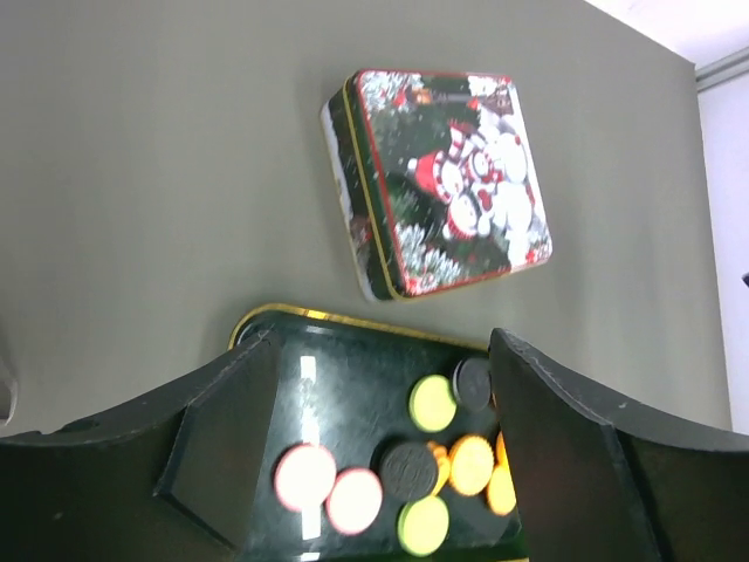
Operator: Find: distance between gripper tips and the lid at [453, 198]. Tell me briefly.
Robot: Estimated at 226 millimetres.
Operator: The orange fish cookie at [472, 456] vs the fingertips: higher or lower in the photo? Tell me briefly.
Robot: The orange fish cookie at [472, 456] is lower in the photo.
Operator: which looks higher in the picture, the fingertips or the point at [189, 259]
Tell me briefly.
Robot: The point at [189, 259] is higher in the picture.
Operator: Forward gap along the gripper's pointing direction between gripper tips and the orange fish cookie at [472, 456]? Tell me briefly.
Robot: Around 58 millimetres forward.
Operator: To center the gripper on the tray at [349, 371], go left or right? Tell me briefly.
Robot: left
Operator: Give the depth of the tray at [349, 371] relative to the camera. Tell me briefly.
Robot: Depth: 357 millimetres.
